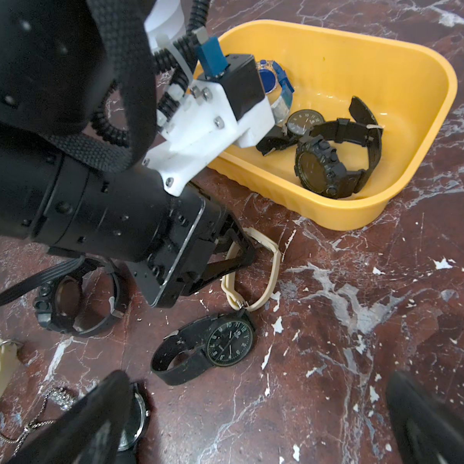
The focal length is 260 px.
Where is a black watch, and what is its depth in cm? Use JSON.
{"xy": [322, 173], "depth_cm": 22.3}
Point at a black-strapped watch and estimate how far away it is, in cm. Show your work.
Location: (216, 339)
Endpoints: (151, 366), (254, 328)
Size in the image = sqrt((254 - 151)**2 + (366 - 328)**2) = 110 px
Real size ~ 9.0 cm
Depth = focal length * real size / size in the image = 260 * 9.0 / 110 = 21.3 cm
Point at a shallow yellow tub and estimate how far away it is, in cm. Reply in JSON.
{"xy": [338, 65], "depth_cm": 27.2}
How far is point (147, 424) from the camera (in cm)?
21.7
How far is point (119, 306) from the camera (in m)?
0.251
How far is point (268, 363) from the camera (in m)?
0.215
